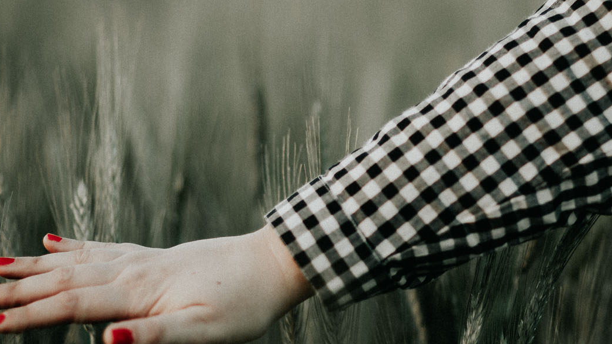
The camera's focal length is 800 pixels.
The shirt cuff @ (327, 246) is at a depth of 0.42 m.
